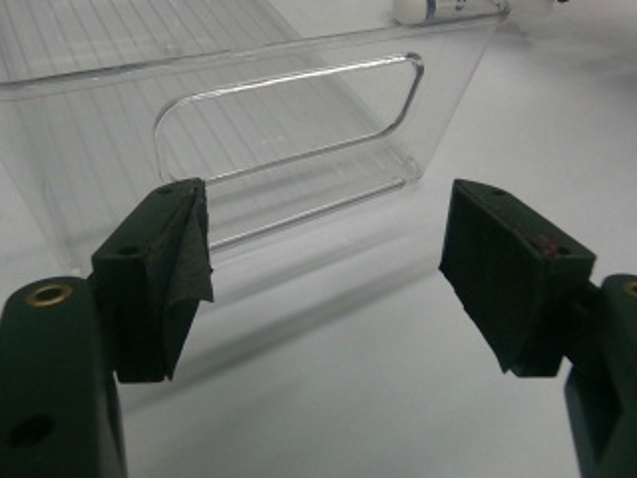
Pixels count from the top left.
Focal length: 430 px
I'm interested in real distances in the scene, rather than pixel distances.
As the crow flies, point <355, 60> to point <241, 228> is 8 cm.
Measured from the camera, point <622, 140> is 26 cm away.
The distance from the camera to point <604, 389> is 7 cm.
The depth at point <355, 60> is 12 cm.
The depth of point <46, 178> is 10 cm.
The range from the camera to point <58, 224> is 11 cm.
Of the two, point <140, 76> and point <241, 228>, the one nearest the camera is point <140, 76>.
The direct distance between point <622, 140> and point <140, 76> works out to 27 cm.
